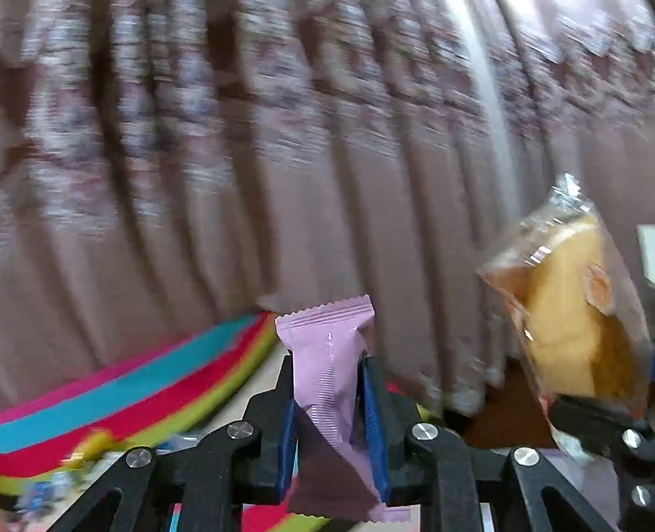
Out of the surface at [616, 216] and the surface at [175, 102], closest to the camera is the surface at [175, 102].
The photo places the surface at [368, 119] at a depth of 80.0 centimetres.
Checking the surface at [375, 124] against the surface at [468, 480], the farther from the camera turns out to be the surface at [375, 124].
The distance from the camera to the surface at [512, 343] is 140.6 centimetres.
